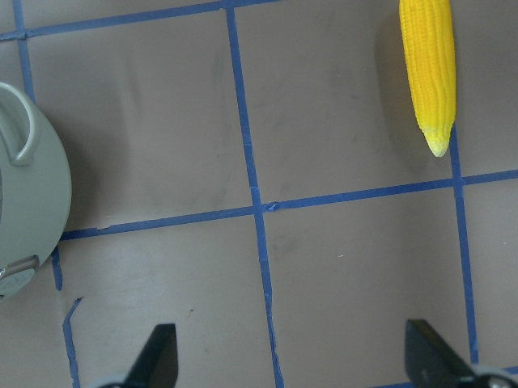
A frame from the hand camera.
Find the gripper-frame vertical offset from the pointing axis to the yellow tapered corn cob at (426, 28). up by 206 millimeters
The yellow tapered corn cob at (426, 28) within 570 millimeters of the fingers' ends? yes
